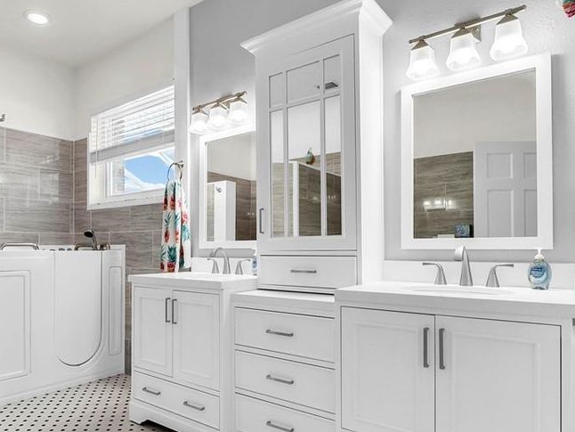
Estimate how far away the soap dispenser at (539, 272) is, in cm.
172.3
